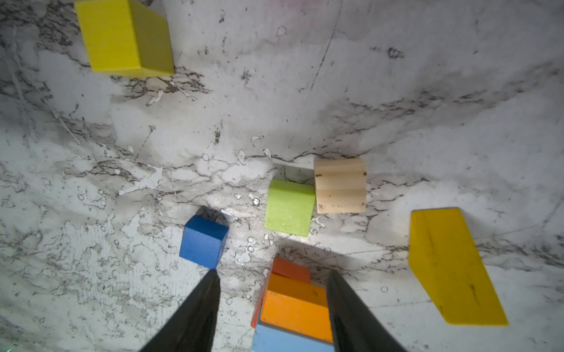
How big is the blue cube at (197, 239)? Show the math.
Actual span ≈ 3.1 cm
Endpoints: (183, 234), (223, 249)
Span in the image = √((223 − 183)² + (249 − 234)²) = 43 px
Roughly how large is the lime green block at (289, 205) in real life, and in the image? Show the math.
Actual span ≈ 3.2 cm
Endpoints: (284, 232), (294, 182)
Span in the image = √((294 − 284)² + (232 − 182)²) = 51 px
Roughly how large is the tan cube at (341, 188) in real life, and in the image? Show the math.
Actual span ≈ 3.1 cm
Endpoints: (339, 160), (343, 212)
Span in the image = √((343 − 339)² + (212 − 160)²) = 52 px
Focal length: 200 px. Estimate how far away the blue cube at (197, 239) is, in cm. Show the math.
Depth = focal length × actual span / span in the image = 200 × 3.1 / 43 = 14.4 cm
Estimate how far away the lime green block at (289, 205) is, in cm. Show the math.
Depth = focal length × actual span / span in the image = 200 × 3.2 / 51 = 12.5 cm
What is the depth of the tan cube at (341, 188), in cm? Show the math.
Depth = focal length × actual span / span in the image = 200 × 3.1 / 52 = 11.9 cm
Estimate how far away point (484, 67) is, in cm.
10.4
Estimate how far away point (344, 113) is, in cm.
12.0
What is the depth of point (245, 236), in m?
0.16
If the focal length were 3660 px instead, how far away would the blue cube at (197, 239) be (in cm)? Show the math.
Depth = focal length × actual span / span in the image = 3660 × 3.1 / 43 = 263.9 cm
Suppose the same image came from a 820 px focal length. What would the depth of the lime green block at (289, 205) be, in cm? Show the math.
Depth = focal length × actual span / span in the image = 820 × 3.2 / 51 = 51.5 cm
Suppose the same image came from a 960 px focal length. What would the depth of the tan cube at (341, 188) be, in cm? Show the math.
Depth = focal length × actual span / span in the image = 960 × 3.1 / 52 = 57.2 cm
